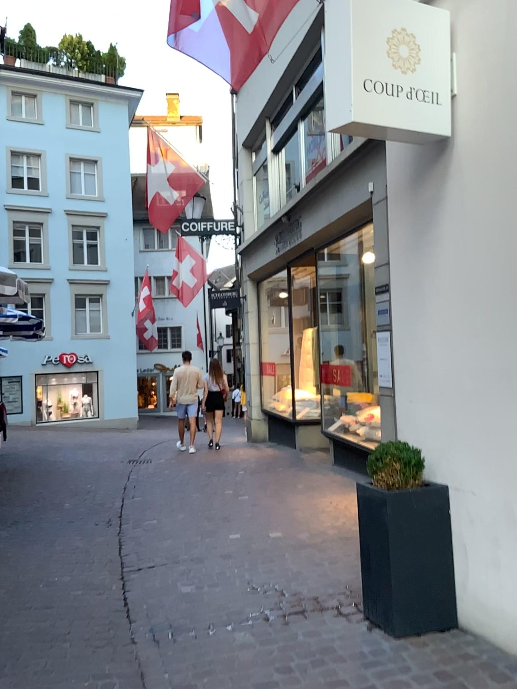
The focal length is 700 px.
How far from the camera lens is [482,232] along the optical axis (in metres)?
3.16

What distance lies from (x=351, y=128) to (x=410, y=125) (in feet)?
0.94

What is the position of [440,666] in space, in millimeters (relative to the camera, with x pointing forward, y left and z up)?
(3072, -798, -1415)

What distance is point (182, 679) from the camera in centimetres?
310

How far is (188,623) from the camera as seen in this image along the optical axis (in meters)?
3.83

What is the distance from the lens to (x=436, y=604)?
3.45 meters

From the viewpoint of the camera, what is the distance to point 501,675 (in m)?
2.93

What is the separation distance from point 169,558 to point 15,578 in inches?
38.7

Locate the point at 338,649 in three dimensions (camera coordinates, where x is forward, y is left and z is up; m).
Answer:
(3.33, -0.38, -1.45)

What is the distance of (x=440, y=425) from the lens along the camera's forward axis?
3553 mm

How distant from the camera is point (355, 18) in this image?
121 inches

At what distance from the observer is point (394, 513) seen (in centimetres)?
340

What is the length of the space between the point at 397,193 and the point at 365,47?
941 mm

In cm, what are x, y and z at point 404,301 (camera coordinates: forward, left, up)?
(383, -81, 24)

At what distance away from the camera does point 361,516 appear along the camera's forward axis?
3.51 metres

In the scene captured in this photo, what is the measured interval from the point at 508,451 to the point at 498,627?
2.71 ft

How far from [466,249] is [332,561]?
230cm
